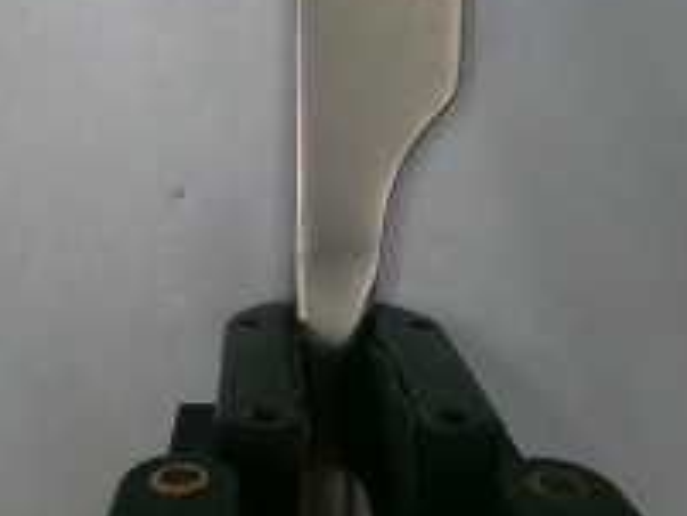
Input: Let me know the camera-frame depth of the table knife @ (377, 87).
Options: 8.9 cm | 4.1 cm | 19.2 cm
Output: 8.9 cm
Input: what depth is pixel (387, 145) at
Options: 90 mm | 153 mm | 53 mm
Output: 90 mm
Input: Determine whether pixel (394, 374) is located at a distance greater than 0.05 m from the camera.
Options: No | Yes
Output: Yes
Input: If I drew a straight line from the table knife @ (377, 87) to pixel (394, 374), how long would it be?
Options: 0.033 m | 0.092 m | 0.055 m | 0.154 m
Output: 0.033 m
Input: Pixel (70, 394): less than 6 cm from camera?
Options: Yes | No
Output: No
